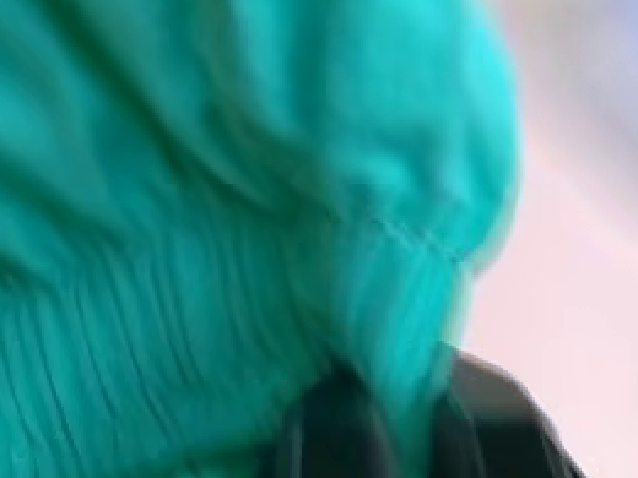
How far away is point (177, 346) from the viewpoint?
10.5 cm

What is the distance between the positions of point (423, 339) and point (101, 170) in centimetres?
4.6

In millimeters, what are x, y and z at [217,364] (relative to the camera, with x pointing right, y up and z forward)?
(-11, -13, 102)

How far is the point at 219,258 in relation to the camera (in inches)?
4.16

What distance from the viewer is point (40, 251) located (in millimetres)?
113

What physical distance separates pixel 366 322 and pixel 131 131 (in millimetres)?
40

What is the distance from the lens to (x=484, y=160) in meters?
0.093

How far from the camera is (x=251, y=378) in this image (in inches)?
3.94

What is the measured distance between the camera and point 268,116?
9.3 cm

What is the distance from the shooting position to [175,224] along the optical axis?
0.109 metres

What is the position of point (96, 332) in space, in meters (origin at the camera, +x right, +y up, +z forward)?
(-0.025, -0.011, 0.108)

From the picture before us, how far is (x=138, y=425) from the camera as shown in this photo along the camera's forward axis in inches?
4.08

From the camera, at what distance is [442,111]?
0.299 feet

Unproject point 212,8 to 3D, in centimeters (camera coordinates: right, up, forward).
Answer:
(-1.1, 2.3, 9.6)
